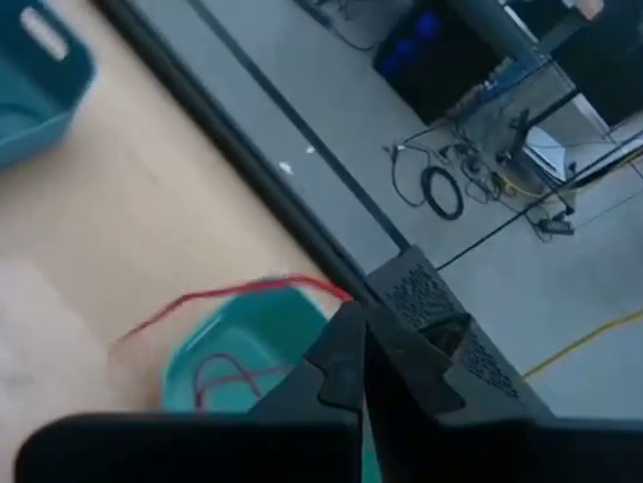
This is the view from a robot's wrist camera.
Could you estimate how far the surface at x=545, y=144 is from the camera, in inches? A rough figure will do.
~106 inches.
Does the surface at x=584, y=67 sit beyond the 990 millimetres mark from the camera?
Yes.
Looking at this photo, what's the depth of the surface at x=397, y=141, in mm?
~2103 millimetres.
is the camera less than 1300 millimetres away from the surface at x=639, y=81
No.
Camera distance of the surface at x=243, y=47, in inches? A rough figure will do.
~71 inches.
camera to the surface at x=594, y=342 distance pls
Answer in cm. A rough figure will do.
~229 centimetres.
